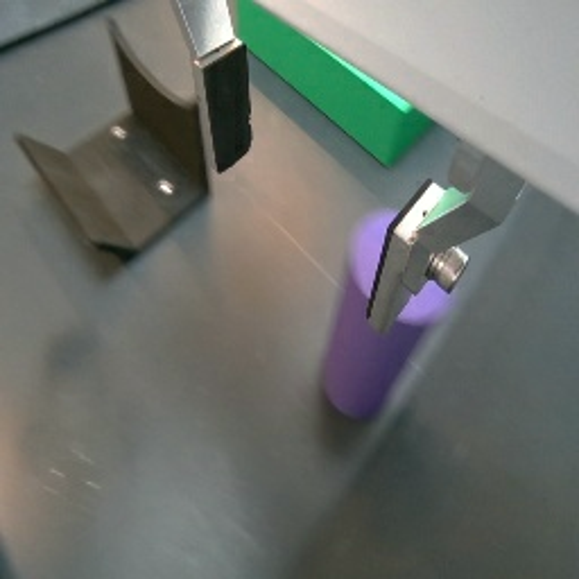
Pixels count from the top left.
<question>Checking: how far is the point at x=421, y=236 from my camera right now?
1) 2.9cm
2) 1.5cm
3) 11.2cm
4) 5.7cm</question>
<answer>3</answer>
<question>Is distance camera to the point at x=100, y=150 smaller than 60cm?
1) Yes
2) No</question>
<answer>1</answer>
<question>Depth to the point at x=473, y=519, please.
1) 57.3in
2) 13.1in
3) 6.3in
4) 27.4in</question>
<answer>3</answer>
